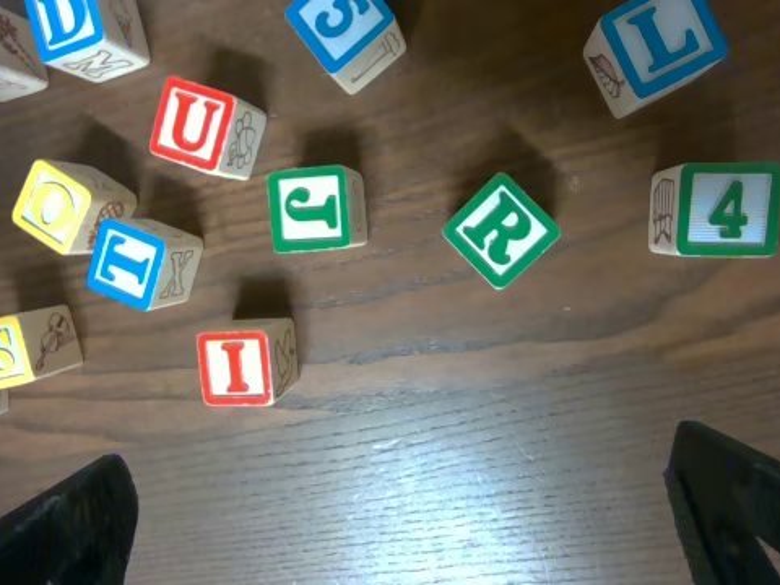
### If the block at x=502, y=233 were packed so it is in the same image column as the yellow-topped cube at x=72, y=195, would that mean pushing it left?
Yes

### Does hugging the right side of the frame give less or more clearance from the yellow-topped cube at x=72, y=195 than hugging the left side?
More

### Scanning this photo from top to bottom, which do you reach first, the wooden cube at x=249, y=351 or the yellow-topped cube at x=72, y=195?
The yellow-topped cube

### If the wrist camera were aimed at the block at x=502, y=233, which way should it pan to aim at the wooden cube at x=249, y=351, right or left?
Left

